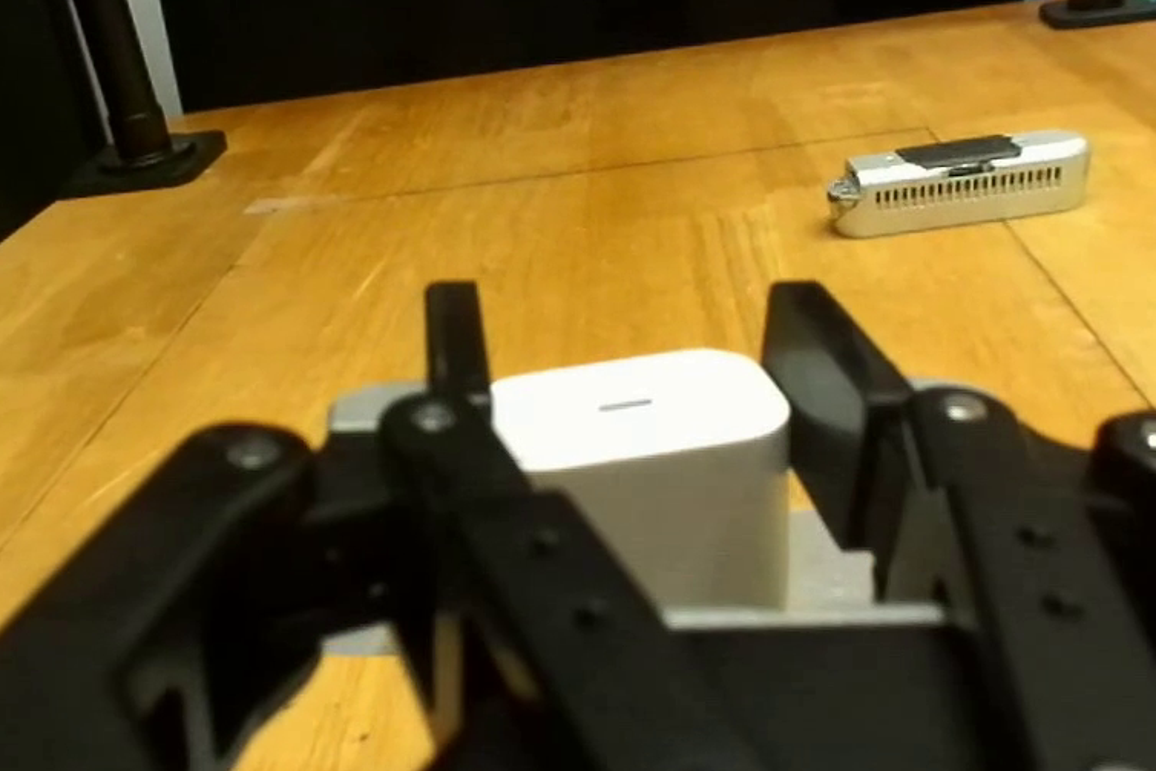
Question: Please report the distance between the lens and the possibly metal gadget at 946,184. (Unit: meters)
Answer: 0.407 meters

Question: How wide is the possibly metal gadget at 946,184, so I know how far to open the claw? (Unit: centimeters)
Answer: 3.0 centimeters

